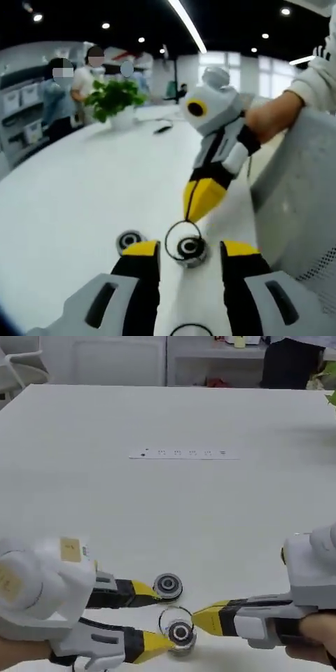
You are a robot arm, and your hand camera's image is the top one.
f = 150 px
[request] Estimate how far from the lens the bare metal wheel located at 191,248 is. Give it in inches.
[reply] I'd say 6.0 inches.
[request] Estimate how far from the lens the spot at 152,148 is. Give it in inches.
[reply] I'd say 19.5 inches.
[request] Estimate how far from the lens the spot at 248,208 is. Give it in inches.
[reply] I'd say 8.5 inches.
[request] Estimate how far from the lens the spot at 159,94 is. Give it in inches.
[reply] I'd say 187.7 inches.
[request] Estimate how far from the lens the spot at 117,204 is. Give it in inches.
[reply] I'd say 10.4 inches.
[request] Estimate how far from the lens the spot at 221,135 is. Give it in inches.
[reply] I'd say 7.4 inches.
